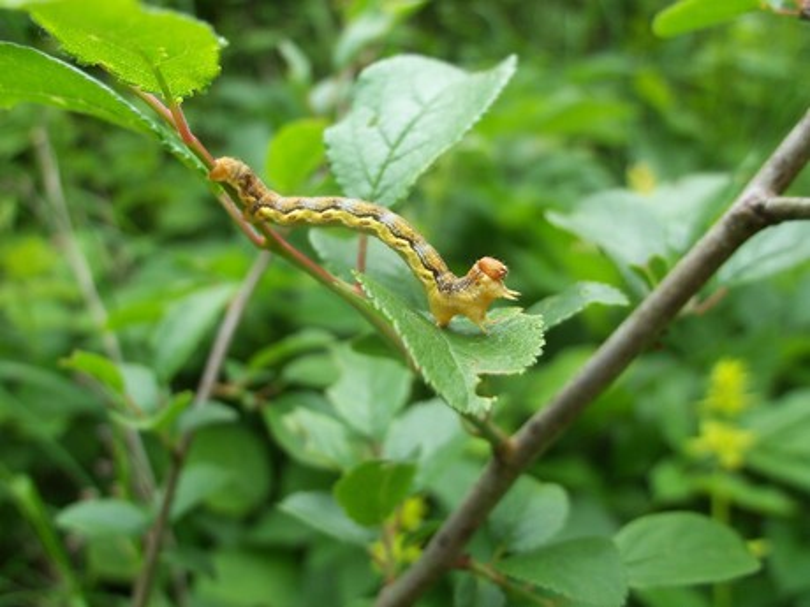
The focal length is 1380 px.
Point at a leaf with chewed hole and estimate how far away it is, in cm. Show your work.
Position in the image: (462, 347)
Edges: (363, 289), (527, 366)
Span in pixels = sqrt((527 - 363)^2 + (366 - 289)^2) = 181 px
Real span ≈ 1.5 cm
Depth = focal length * real span / span in pixels = 1380 * 1.5 / 181 = 11.4 cm
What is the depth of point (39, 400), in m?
0.254
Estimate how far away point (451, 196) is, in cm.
31.2
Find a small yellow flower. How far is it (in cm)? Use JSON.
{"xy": [722, 444], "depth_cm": 21.7}
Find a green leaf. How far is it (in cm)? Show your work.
Position in the image: (407, 122)
Edges: (337, 176), (513, 57)
Span in pixels = sqrt((513 - 337)^2 + (176 - 57)^2) = 212 px
Real span ≈ 2.1 cm
Depth = focal length * real span / span in pixels = 1380 * 2.1 / 212 = 13.7 cm
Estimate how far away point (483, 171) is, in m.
0.322
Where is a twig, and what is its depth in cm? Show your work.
Position in the image: (87, 292)
Edges: (37, 131), (150, 497)
Span in pixels = sqrt((150 - 37)^2 + (497 - 131)^2) = 383 px
Real span ≈ 7.1 cm
Depth = focal length * real span / span in pixels = 1380 * 7.1 / 383 = 25.6 cm
